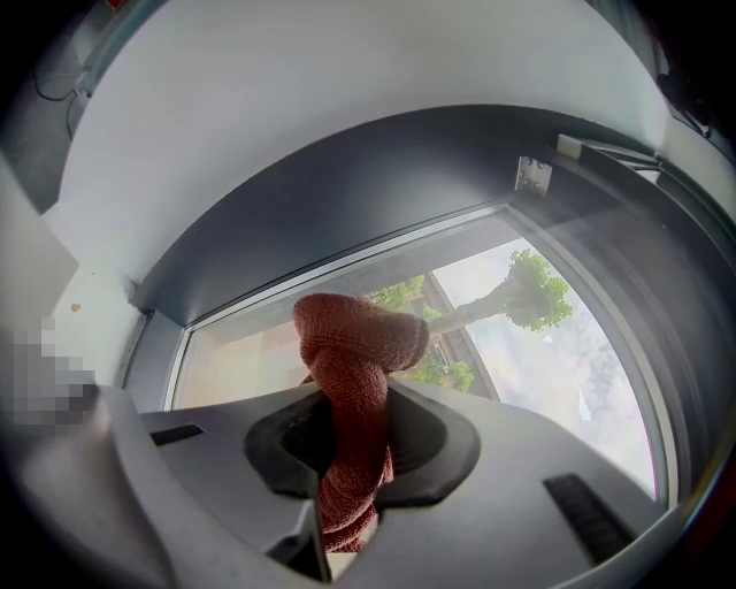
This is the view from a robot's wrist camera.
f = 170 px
- What's the spatial distance between the spot at (x=314, y=369) and the spot at (x=430, y=222)?
A) 15 inches
B) 7 inches
- B)
- Please report the distance between the lens and the bunched cloth near (x=350, y=380). I need it in inches. Round it.
- 2 inches
- Depth of the spot at (x=430, y=222) from the viewer?
A) 13 inches
B) 7 inches
- B)
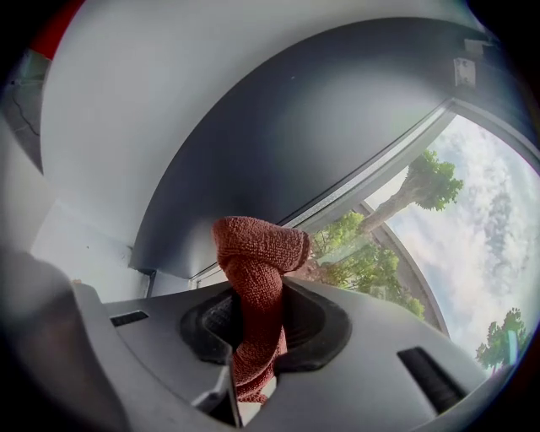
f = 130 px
- What's the spatial distance between the rust-red terry cloth near (x=256, y=252) and the spot at (x=224, y=164)?
A) 2 inches
B) 3 inches
- B)
- Please report the distance between the lens and the spot at (x=344, y=202).
A) 5 inches
B) 4 inches
C) 2 inches
- A)
- Depth of the spot at (x=161, y=293) from the viewer?
A) 3 inches
B) 6 inches
- B)
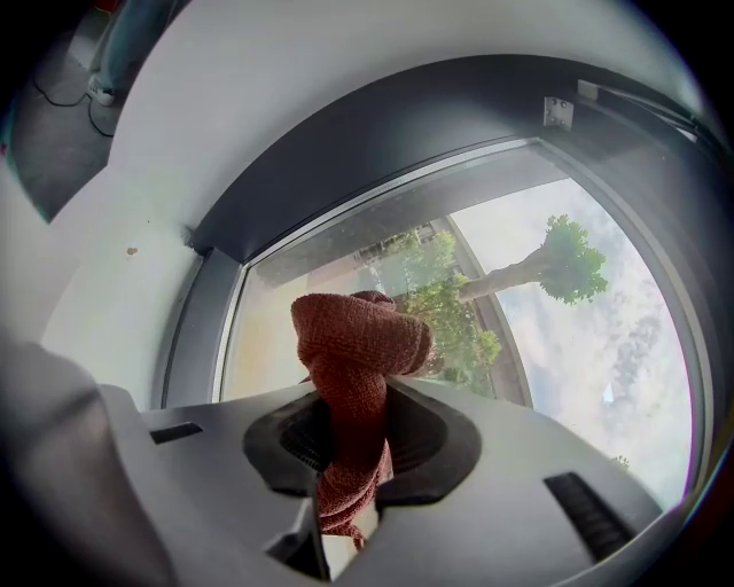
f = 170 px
- What's the spatial distance between the bunched rust-red cloth near (x=356, y=351) and the spot at (x=351, y=151)?
A) 17 inches
B) 9 inches
- B)
- Please report the distance between the lens and the spot at (x=375, y=127).
A) 9 inches
B) 6 inches
C) 4 inches
D) 14 inches
- B)
- Depth of the spot at (x=405, y=409) from the viewer?
A) 2 inches
B) 1 inch
- A)
